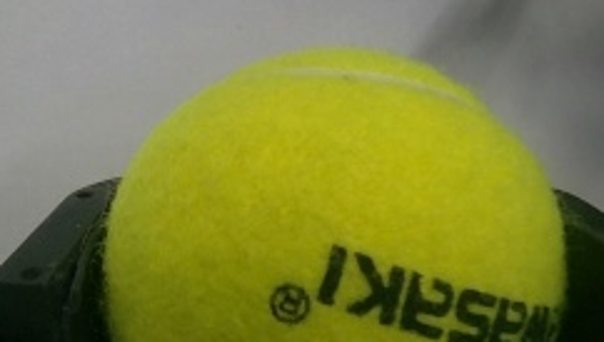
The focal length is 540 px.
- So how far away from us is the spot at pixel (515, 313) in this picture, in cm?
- Maybe 5.2 centimeters.
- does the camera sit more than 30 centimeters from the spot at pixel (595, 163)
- No
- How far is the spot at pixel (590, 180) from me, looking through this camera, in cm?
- I'd say 20.6 centimeters.
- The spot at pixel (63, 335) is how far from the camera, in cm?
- Looks like 6.6 centimeters.
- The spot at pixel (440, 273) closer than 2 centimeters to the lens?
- No
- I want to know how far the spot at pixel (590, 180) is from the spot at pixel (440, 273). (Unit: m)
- My estimate is 0.183 meters.
